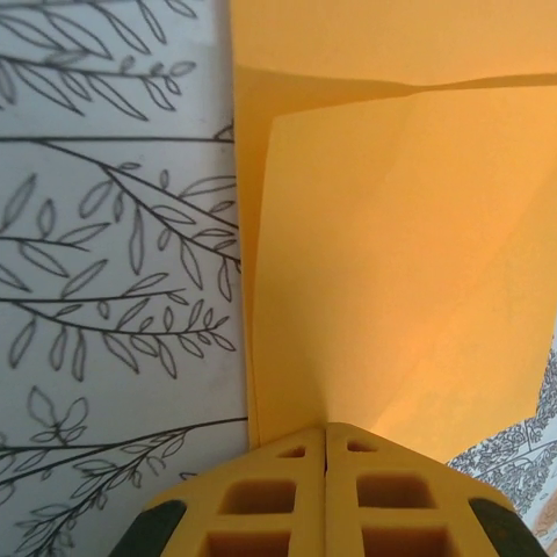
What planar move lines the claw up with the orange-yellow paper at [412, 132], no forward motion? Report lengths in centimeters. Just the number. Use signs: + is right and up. (1.5, 6.1)
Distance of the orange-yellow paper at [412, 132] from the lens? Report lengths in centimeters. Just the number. 7.9
